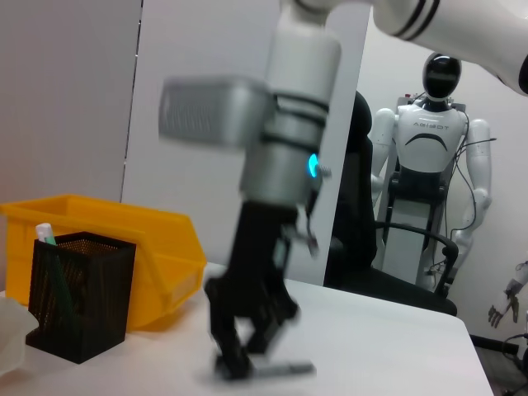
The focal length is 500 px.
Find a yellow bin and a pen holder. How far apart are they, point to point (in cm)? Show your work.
Yellow bin: pixel (169, 266), depth ≈ 67.5 cm
Pen holder: pixel (81, 275), depth ≈ 47.7 cm
Gap across the image ≈ 5.1 cm
Depth gap = 67.5 - 47.7 = 19.8 cm
Total distance = √(gap across the image² + depth gap²) = √(5.1² + 19.8²) = 20.4 cm
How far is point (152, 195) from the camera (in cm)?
94.2
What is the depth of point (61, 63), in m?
0.726
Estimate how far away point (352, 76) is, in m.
0.858
